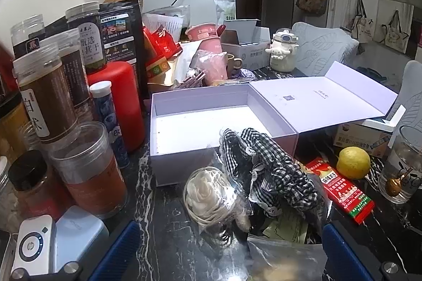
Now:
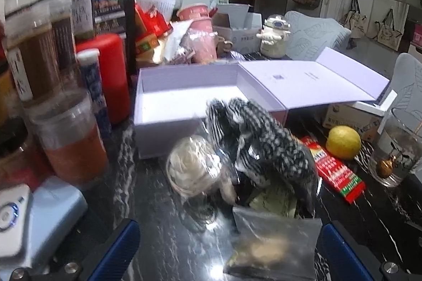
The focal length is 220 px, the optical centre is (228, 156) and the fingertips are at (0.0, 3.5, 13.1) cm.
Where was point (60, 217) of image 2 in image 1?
[84, 247]
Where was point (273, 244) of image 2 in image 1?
[284, 270]
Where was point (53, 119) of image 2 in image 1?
[71, 154]
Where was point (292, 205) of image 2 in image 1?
[303, 229]
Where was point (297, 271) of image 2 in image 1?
out of view
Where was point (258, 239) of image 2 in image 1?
[270, 266]
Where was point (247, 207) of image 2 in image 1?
[260, 235]
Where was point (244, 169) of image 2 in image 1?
[257, 201]
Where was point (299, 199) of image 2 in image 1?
[310, 224]
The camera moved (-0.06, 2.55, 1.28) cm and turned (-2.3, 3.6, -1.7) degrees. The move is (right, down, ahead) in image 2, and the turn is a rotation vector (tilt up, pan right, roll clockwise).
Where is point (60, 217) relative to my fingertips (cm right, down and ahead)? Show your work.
Match in image 1: (84, 247)
Lens distortion: too large to triangulate
Estimated depth: about 17.7 cm
Right of the camera: about -17.9 cm
Down from the camera: about 6.5 cm
Offset = (right, down, depth) - fingertips = (-17.9, 6.5, 17.7) - (0.0, 3.5, 13.1) = (-17.9, 3.0, 4.6) cm
Would closing now pinch that exact spot? no
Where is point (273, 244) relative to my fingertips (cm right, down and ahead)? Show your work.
Match in image 1: (284, 270)
Lens distortion: too large to triangulate
Estimated depth: about 18.8 cm
Right of the camera: about 4.1 cm
Down from the camera: about 8.1 cm
Offset = (right, down, depth) - fingertips = (4.1, 8.1, 18.8) - (0.0, 3.5, 13.1) = (4.1, 4.6, 5.7) cm
Would closing now pinch that exact spot? no
